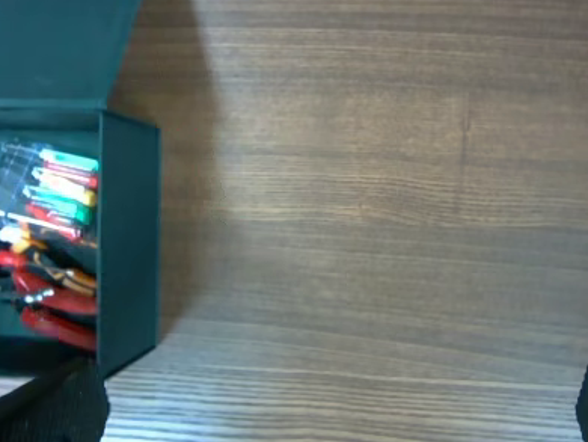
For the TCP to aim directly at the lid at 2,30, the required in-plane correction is 24.6 centimetres left and 4.1 centimetres up.
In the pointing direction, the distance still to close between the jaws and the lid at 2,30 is 29.4 centimetres.
